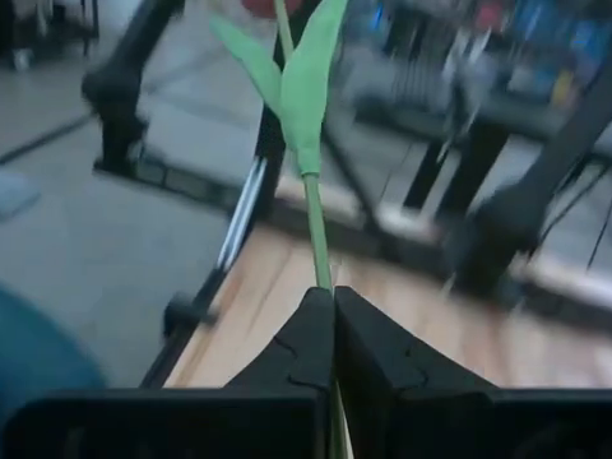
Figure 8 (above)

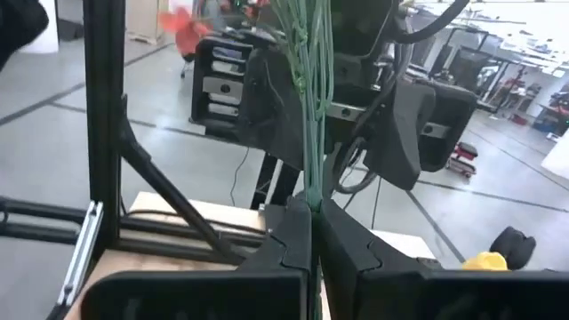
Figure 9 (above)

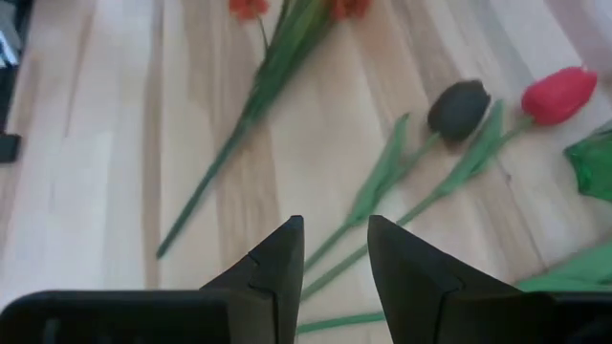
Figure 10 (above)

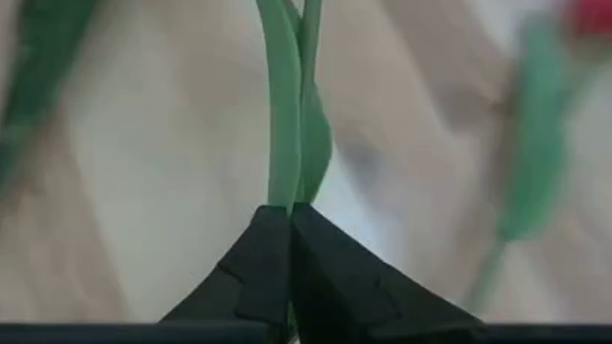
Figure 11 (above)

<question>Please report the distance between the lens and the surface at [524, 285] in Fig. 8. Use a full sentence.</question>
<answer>The camera is separated from the surface at [524, 285] in Fig. 8 by 0.666 m.</answer>
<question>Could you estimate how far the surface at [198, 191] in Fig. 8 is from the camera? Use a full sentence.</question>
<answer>Judging by eye, the surface at [198, 191] in Fig. 8 is 0.660 m from the camera.</answer>
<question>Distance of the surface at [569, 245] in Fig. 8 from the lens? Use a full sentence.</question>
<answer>From where the picture was taken, the surface at [569, 245] in Fig. 8 is about 2.644 m away.</answer>
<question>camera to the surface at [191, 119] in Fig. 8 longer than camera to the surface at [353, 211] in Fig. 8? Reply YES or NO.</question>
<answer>YES</answer>
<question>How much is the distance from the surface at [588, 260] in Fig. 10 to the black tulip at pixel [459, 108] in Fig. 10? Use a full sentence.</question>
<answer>The distance separating the surface at [588, 260] in Fig. 10 and the black tulip at pixel [459, 108] in Fig. 10 is roughly 0.122 m.</answer>
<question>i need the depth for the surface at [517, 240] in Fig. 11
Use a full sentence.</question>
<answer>Seen from the camera, the surface at [517, 240] in Fig. 11 lies at a depth of 0.185 m.</answer>
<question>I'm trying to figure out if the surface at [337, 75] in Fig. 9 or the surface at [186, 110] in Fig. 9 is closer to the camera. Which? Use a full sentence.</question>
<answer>Of the two, the surface at [337, 75] in Fig. 9 and the surface at [186, 110] in Fig. 9, the one nearest the camera is the surface at [337, 75] in Fig. 9.</answer>
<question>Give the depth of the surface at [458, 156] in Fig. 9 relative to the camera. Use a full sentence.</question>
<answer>The depth of the surface at [458, 156] in Fig. 9 is 3.983 m.</answer>
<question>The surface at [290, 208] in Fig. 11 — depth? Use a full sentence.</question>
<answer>The surface at [290, 208] in Fig. 11 lies at roughly 0.104 m from the camera.</answer>
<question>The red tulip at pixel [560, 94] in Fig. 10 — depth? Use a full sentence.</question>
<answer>From the lens, the red tulip at pixel [560, 94] in Fig. 10 is about 0.212 m away.</answer>
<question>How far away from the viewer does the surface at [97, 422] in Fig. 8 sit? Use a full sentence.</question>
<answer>The distance from the camera to the surface at [97, 422] in Fig. 8 is 0.035 m.</answer>
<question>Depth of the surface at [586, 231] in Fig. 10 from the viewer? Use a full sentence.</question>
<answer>The surface at [586, 231] in Fig. 10 sits 0.204 m from the camera.</answer>
